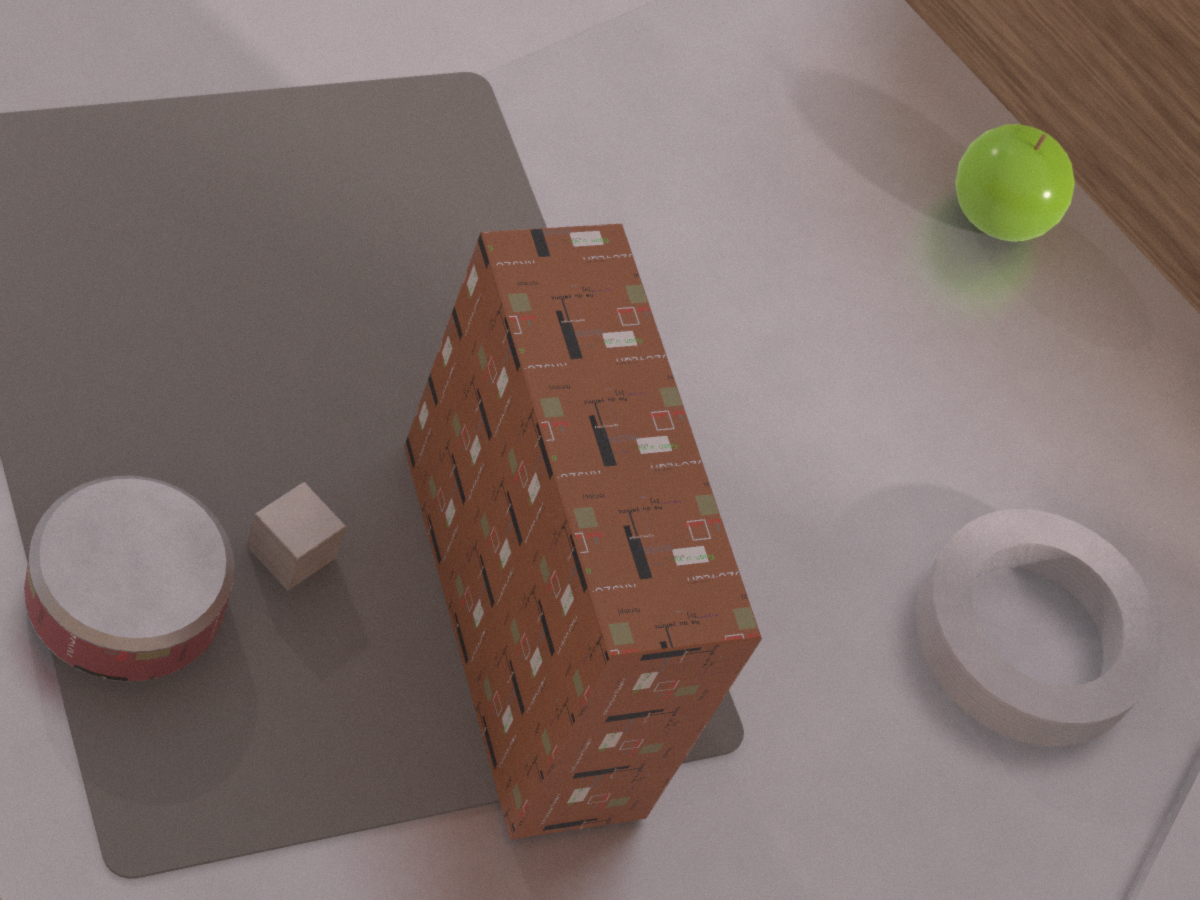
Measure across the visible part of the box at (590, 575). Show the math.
Physical size ≈ 25.0 cm
Endpoints: (498, 231), (653, 805)
Size in pixels = √((653 − 498)² + (805 − 231)²) = 595 px
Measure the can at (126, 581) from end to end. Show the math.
Physical size ≈ 8.8 cm
Endpoints: (102, 678), (152, 478)
Size in pixels = √((152 − 102)² + (678 − 478)²) = 206 px
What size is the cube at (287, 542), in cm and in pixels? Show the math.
Physical size ≈ 3.7 cm
Endpoints: (264, 564), (326, 507)
Size in pixels = √((326 − 264)² + (564 − 507)²) = 84 px
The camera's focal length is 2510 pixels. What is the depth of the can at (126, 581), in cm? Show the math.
Distance from the camera = focal length × physical size ÷ size in pixels = 2510 × 8.8 ÷ 206 = 107.2 cm
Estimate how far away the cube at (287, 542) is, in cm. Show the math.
Distance from the camera = focal length × physical size ÷ size in pixels = 2510 × 3.7 ÷ 84 = 110.6 cm
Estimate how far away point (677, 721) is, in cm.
99.5
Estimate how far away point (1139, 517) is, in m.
1.245
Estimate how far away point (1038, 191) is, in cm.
128.2
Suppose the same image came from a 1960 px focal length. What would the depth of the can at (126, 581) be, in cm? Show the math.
Distance from the camera = focal length × physical size ÷ size in pixels = 1960 × 8.8 ÷ 206 = 83.7 cm
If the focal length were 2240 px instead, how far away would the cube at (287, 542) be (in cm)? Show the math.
Distance from the camera = focal length × physical size ÷ size in pixels = 2240 × 3.7 ÷ 84 = 98.7 cm
